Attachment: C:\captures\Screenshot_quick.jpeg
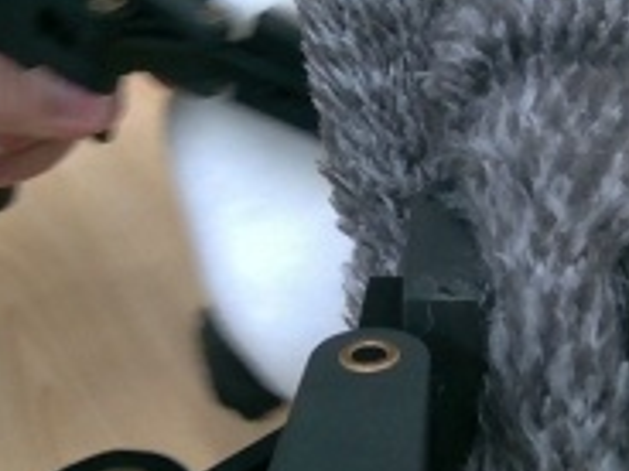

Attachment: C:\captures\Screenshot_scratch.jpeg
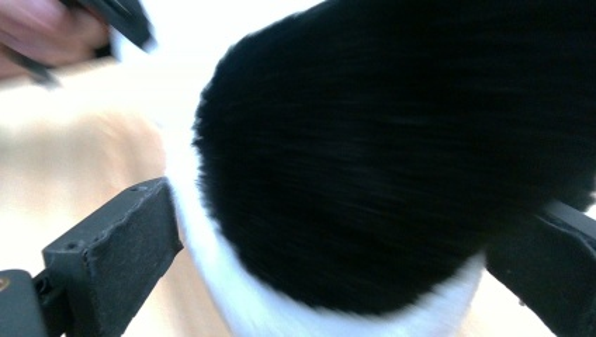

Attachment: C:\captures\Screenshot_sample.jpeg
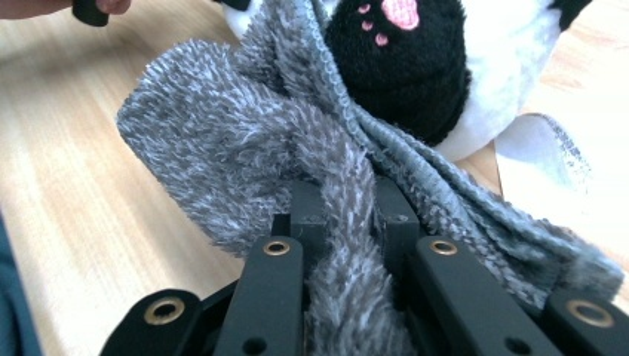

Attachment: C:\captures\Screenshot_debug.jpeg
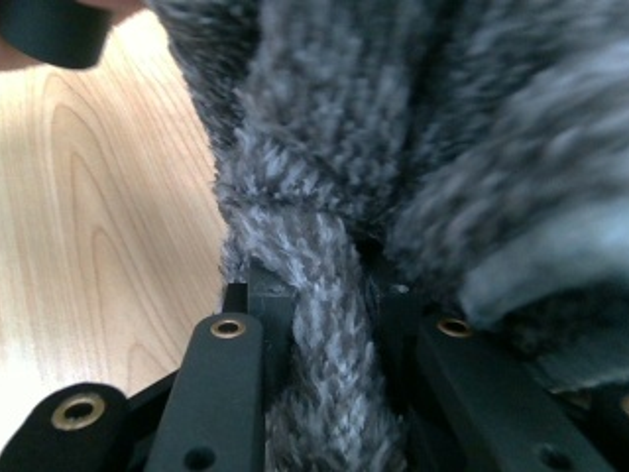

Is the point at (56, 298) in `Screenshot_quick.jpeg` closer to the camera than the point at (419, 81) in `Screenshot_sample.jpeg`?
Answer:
no
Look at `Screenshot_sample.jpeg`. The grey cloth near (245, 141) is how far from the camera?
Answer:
104mm
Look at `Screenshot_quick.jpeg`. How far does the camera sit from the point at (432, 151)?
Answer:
93mm
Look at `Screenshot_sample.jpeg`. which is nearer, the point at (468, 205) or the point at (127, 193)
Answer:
the point at (468, 205)
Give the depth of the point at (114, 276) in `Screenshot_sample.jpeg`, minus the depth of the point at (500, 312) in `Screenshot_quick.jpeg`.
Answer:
95mm
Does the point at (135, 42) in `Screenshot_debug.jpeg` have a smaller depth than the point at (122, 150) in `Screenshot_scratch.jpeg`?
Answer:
yes
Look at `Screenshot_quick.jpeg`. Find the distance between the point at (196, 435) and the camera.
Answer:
282mm
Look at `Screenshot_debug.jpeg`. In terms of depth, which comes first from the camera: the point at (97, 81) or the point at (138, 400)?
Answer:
the point at (138, 400)
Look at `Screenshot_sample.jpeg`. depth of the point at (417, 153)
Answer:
102mm
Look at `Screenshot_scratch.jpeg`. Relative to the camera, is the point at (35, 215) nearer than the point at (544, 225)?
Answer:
no
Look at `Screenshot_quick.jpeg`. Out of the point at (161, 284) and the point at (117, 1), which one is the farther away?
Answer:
the point at (161, 284)
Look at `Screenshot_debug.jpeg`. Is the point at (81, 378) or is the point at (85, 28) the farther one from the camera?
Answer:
the point at (81, 378)
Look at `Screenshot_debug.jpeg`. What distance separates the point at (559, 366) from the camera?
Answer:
65mm
